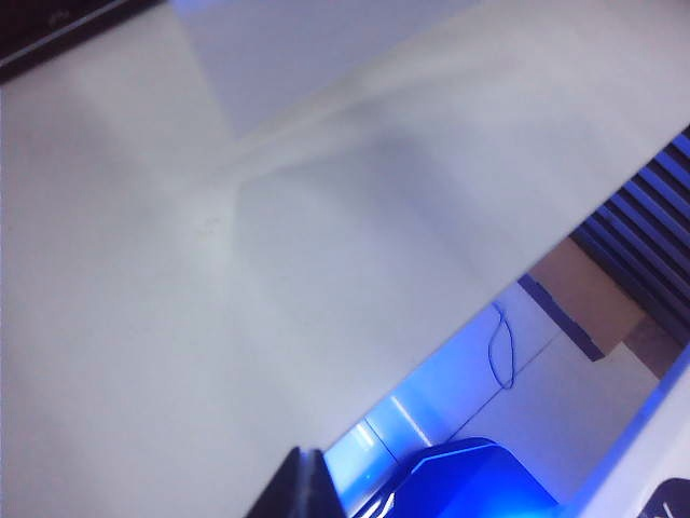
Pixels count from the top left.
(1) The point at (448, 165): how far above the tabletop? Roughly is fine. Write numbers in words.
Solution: Zero centimetres.
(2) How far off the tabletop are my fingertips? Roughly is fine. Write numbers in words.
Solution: Seventeen centimetres.
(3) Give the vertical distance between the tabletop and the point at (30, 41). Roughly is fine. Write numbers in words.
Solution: Two centimetres.
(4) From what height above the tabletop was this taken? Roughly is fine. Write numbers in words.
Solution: Twenty-seven centimetres.
